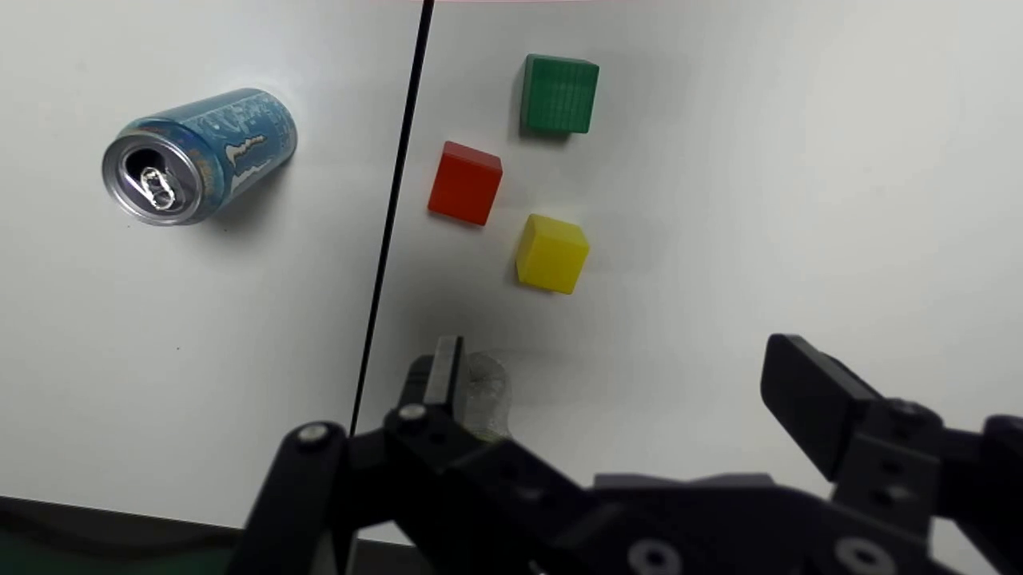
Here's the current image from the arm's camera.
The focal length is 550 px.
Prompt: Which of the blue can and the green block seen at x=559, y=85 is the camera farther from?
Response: The green block.

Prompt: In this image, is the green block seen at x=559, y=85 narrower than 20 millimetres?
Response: No.

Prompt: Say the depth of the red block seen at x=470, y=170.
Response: About 430 millimetres.

